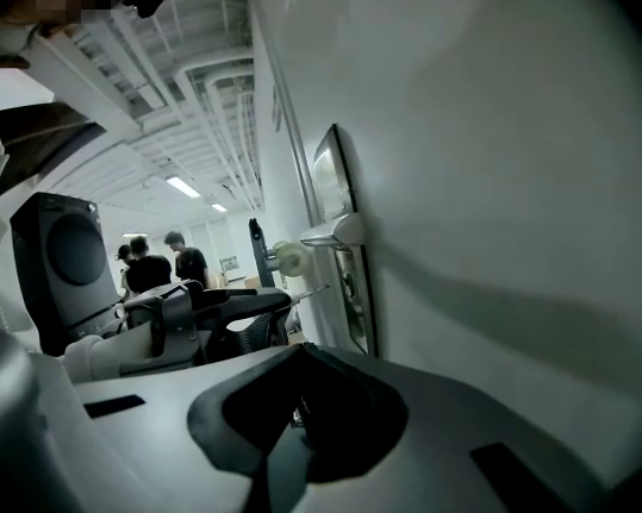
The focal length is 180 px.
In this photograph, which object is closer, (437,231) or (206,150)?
(437,231)

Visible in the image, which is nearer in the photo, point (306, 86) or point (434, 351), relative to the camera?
point (434, 351)

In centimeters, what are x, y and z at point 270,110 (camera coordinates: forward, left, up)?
(61.5, 20.0, 62.4)

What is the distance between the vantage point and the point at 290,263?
603 millimetres

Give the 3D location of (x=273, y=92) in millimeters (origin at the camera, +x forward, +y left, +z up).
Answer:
(473, 151, 568)

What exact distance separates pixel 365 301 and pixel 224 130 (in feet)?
6.610

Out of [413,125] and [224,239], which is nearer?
[413,125]

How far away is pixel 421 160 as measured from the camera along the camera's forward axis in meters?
0.107

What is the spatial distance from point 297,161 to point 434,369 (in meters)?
0.444

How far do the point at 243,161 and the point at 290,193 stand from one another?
7.006ft

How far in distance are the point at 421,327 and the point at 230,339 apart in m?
0.205

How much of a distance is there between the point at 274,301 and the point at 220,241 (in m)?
5.339

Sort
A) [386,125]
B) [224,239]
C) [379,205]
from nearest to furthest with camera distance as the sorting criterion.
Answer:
[386,125] → [379,205] → [224,239]

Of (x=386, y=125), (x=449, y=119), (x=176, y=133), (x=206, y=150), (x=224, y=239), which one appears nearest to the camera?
(x=449, y=119)

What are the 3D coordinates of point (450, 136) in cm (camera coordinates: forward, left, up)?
(8.0, -7.6, 6.8)

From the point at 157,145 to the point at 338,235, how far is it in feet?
8.953

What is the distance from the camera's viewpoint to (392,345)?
20.0 centimetres

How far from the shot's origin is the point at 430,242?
121 millimetres

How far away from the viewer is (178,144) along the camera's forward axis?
5.390 feet

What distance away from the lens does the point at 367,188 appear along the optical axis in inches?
6.83

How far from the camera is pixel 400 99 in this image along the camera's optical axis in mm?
98

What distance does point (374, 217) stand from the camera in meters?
0.178

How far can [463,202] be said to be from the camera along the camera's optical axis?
8.9 centimetres
